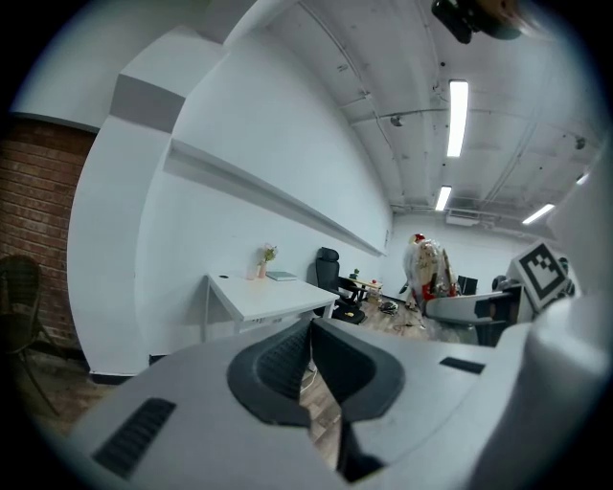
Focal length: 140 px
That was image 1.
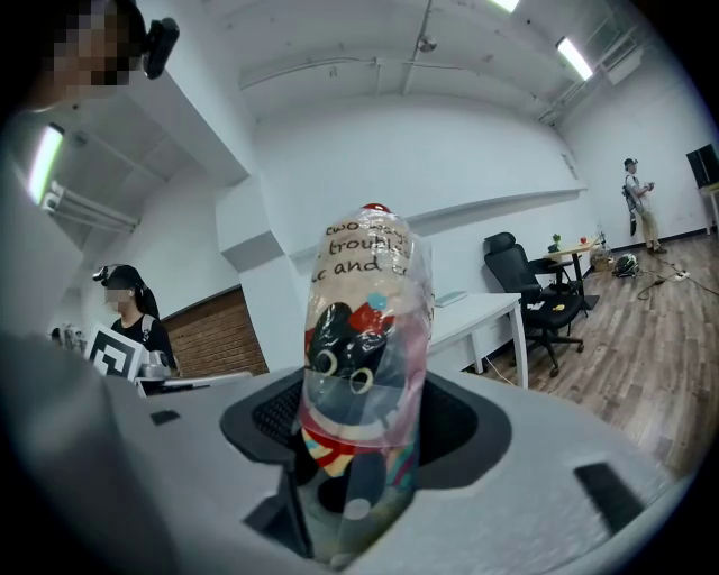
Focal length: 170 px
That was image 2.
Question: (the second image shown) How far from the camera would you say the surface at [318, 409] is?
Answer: About 73mm.

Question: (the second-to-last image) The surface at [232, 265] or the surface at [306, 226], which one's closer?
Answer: The surface at [232, 265].

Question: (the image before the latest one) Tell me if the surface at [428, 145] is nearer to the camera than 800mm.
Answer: No.

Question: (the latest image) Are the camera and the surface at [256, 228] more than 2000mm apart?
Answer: No.

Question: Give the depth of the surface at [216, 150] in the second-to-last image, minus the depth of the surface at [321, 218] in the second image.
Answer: -513mm.

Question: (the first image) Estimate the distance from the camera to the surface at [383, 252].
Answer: About 4236mm.

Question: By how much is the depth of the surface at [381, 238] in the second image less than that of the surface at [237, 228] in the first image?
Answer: 954mm.

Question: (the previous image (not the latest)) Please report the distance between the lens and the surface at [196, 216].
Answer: About 816mm.

